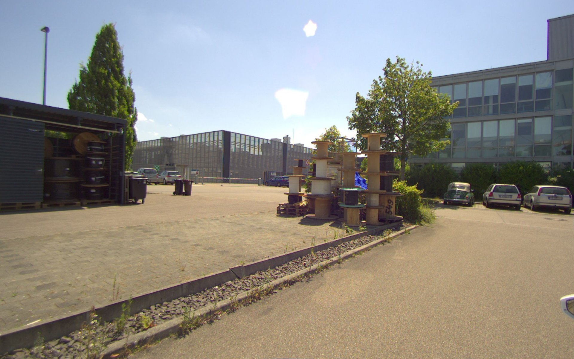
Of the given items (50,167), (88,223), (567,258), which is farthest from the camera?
(50,167)

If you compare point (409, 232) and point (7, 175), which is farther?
point (7, 175)

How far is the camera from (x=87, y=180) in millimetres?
12223

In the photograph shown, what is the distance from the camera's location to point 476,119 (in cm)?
2708

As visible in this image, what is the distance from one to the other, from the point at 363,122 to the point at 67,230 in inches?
758

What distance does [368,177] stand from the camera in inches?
372

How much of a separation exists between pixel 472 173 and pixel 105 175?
25.7 metres

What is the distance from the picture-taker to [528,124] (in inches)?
983

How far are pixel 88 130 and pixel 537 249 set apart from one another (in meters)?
16.2

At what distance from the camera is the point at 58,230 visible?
6.41m

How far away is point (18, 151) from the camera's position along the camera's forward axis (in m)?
9.99

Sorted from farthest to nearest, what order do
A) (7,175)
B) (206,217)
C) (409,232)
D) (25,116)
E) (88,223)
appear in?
1. (25,116)
2. (7,175)
3. (206,217)
4. (409,232)
5. (88,223)

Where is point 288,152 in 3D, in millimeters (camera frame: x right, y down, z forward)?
(-294, -6378, 66911)

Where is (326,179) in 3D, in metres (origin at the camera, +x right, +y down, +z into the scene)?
(1.29, -0.08, 10.24)

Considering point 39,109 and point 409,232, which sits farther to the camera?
point 39,109

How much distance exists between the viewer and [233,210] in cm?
1100

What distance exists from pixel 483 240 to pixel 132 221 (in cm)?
929

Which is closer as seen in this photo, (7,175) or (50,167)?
(7,175)

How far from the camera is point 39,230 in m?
6.43

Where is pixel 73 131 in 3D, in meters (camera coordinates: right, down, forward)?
(-9.47, -2.11, 12.95)

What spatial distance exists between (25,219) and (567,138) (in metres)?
33.5

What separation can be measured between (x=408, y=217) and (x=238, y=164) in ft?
154

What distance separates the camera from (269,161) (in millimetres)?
62124
